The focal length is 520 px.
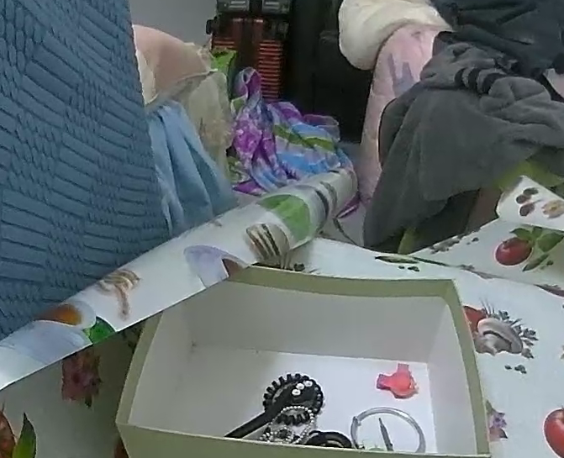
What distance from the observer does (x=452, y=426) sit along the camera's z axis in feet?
1.22

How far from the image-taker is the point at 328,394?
45.5 centimetres

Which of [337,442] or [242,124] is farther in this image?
[242,124]

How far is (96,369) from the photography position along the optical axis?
1.271 ft

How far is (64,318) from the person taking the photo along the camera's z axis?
10.75 inches

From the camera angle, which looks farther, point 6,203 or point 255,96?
point 255,96

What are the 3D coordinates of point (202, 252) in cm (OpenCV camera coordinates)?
(-6.3, 1.8, 41.2)

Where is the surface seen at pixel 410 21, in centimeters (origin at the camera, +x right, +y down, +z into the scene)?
(31.1, -53.5, 121.5)

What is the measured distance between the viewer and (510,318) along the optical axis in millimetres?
550

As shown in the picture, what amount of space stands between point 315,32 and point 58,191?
1412mm

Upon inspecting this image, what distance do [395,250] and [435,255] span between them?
0.823 ft

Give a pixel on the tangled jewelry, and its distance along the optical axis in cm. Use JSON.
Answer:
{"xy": [302, 418], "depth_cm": 43.0}

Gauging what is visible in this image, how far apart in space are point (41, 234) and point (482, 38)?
994 mm

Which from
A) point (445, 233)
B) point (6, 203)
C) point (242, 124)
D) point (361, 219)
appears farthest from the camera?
point (242, 124)

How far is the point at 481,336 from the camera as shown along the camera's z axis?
0.52 meters

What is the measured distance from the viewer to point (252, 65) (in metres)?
1.78

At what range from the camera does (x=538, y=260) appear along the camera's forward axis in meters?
0.81

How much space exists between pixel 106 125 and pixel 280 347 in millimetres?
267
